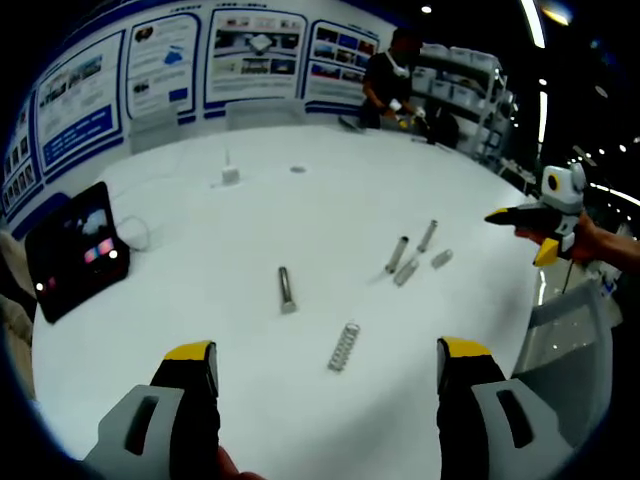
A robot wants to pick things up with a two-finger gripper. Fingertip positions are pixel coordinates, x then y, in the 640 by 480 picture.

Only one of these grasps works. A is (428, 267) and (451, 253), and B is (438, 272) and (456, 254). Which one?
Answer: A

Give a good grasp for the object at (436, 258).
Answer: [[440, 249], [455, 264]]

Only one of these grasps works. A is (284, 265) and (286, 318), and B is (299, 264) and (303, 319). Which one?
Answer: A

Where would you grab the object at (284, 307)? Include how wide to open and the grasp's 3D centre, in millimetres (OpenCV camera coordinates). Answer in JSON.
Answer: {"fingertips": [[272, 289], [298, 288]], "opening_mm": 31, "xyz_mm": [-44, 51, 238]}

